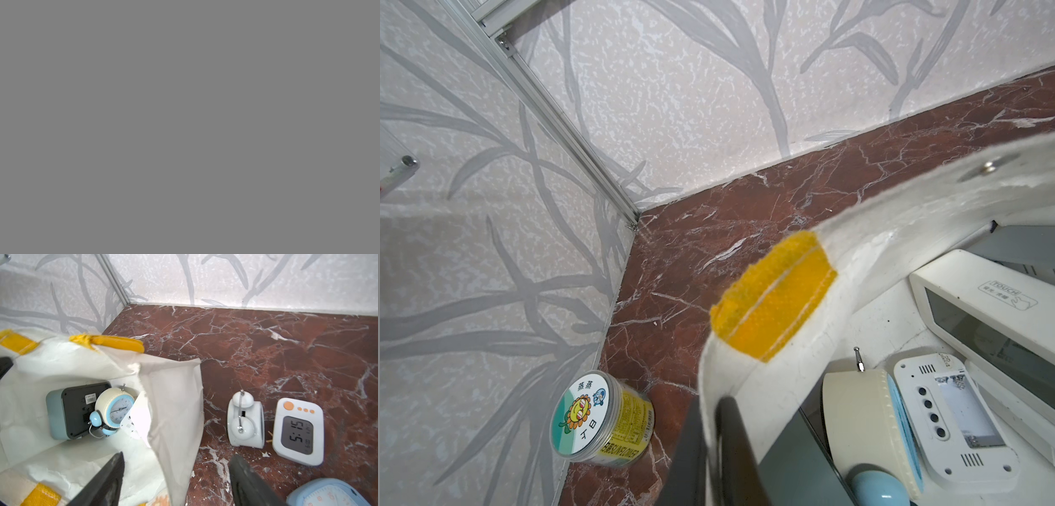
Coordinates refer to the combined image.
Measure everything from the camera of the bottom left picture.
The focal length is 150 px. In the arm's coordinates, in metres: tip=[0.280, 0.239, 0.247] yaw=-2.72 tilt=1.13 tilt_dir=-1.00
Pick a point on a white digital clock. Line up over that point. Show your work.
White digital clock: at (299, 432)
Going straight down, the gripper lands at: (213, 482)
Gap right in the picture ≈ 0.157 m
Gap up in the picture ≈ 0.063 m
Picture right, in the arm's axes = (cos(yaw), sin(yaw)) = (cos(-2.72), sin(-2.72)) = (-0.912, -0.409)
Picture up, in the arm's axes = (-sin(yaw), cos(yaw)) = (0.409, -0.912)
Move = gap right × picture right + gap up × picture up = 0.157 × (-0.912, -0.409) + 0.063 × (0.409, -0.912) = (-0.117, -0.122) m
New position = tip + move = (0.280, 0.239) + (-0.117, -0.122) = (0.163, 0.117) m
Distance to move = √((-0.117)² + (-0.122)²) = 0.169 m
Lined up before moving (within 0.02 m)? 0.169 ≥ 0.02, so no
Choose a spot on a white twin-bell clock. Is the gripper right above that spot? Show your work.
White twin-bell clock: at (246, 425)
Going straight down, the gripper lands at: (213, 482)
Gap right in the picture ≈ 0.068 m
Gap up in the picture ≈ 0.062 m
Picture right, in the arm's axes = (cos(yaw), sin(yaw)) = (cos(-2.72), sin(-2.72)) = (-0.912, -0.409)
Picture up, in the arm's axes = (-sin(yaw), cos(yaw)) = (0.409, -0.912)
Move = gap right × picture right + gap up × picture up = 0.068 × (-0.912, -0.409) + 0.062 × (0.409, -0.912) = (-0.037, -0.084) m
New position = tip + move = (0.280, 0.239) + (-0.037, -0.084) = (0.243, 0.155) m
Distance to move = √((-0.037)² + (-0.084)²) = 0.092 m
Lined up (within 0.02 m)? 0.092 ≥ 0.02, so no
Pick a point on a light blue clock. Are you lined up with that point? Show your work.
Light blue clock: at (328, 493)
Going straight down, the gripper lands at: (213, 482)
Gap right in the picture ≈ 0.162 m
Gap up in the picture ≈ -0.015 m
Picture right, in the arm's axes = (cos(yaw), sin(yaw)) = (cos(-2.72), sin(-2.72)) = (-0.912, -0.409)
Picture up, in the arm's axes = (-sin(yaw), cos(yaw)) = (0.409, -0.912)
Move = gap right × picture right + gap up × picture up = 0.162 × (-0.912, -0.409) + (-0.015) × (0.409, -0.912) = (-0.154, -0.053) m
New position = tip + move = (0.280, 0.239) + (-0.154, -0.053) = (0.126, 0.186) m
Distance to move = √((-0.154)² + (-0.053)²) = 0.163 m
Lined up (within 0.02 m)? 0.163 ≥ 0.02, so no
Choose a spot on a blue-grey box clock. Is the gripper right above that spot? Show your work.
Blue-grey box clock: at (72, 412)
Going straight down, the gripper lands at: (213, 482)
Gap right in the picture ≈ -0.250 m
Gap up in the picture ≈ 0.105 m
Picture right, in the arm's axes = (cos(yaw), sin(yaw)) = (cos(-2.72), sin(-2.72)) = (-0.912, -0.409)
Picture up, in the arm's axes = (-sin(yaw), cos(yaw)) = (0.409, -0.912)
Move = gap right × picture right + gap up × picture up = -0.250 × (-0.912, -0.409) + 0.105 × (0.409, -0.912) = (0.271, 0.006) m
New position = tip + move = (0.280, 0.239) + (0.271, 0.006) = (0.551, 0.245) m
Distance to move = √(0.271² + 0.006²) = 0.271 m
Lined up (within 0.02 m)? 0.271 ≥ 0.02, so no
